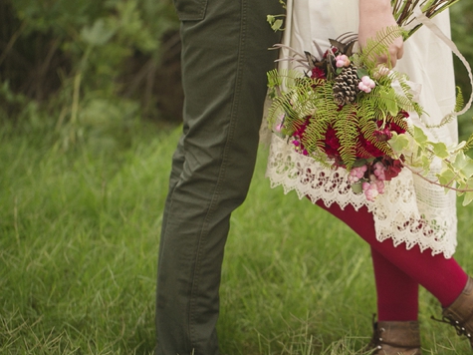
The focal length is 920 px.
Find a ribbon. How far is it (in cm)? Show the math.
Location: (455, 52)
Edge pixels: (418, 5), (466, 111)
Size in the image = √((466 - 418)² + (111 - 5)²) = 116 px
Physical size ≈ 22.5 cm
Distance from the camera = focal length · physical size / size in the image = 920 · 22.5 / 116 = 178.4 cm
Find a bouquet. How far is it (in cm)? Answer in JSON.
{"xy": [381, 112], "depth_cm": 170.0}
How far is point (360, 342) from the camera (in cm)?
217.5
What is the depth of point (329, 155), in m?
1.757
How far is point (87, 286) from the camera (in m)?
2.273
